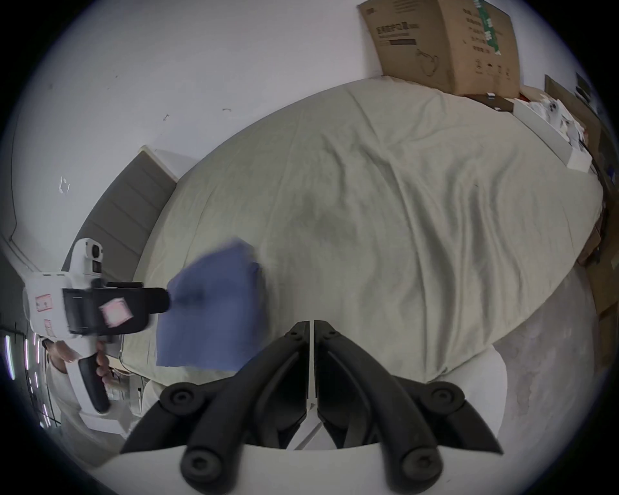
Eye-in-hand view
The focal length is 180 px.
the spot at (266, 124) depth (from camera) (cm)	71.9
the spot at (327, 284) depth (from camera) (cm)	21.3
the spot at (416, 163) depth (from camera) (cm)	25.1
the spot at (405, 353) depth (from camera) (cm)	14.3
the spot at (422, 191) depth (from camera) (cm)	22.1
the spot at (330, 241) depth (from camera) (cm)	24.2
